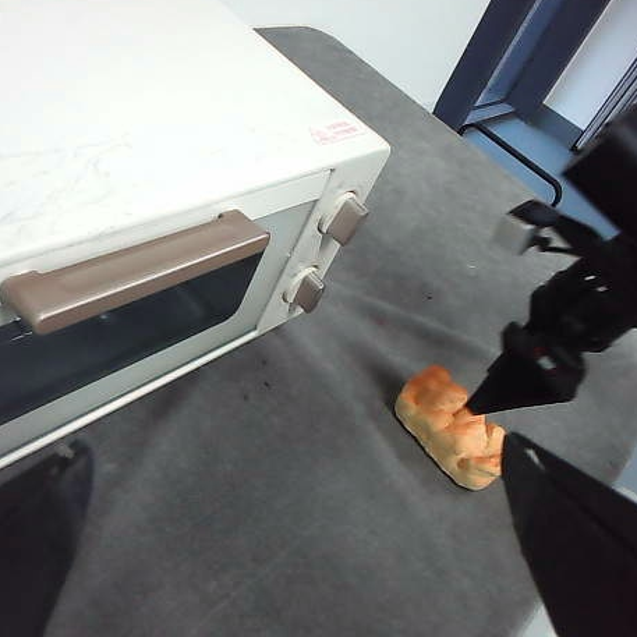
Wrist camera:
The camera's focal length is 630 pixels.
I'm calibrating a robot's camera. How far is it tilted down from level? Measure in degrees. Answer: 41
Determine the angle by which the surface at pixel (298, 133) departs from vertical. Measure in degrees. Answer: 89
